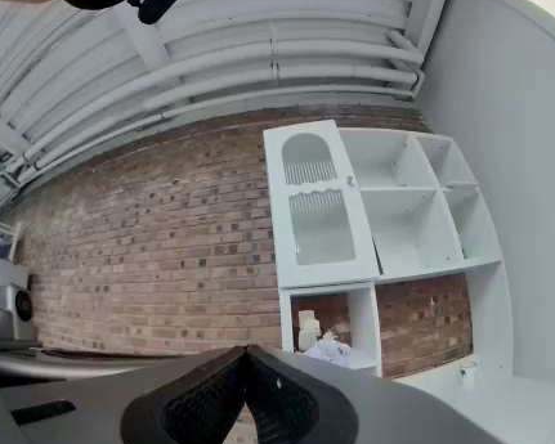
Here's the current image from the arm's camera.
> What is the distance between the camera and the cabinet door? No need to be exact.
About 66 cm
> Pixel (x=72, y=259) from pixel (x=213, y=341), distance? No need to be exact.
About 122 cm
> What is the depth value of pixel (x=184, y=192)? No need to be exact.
About 109 cm
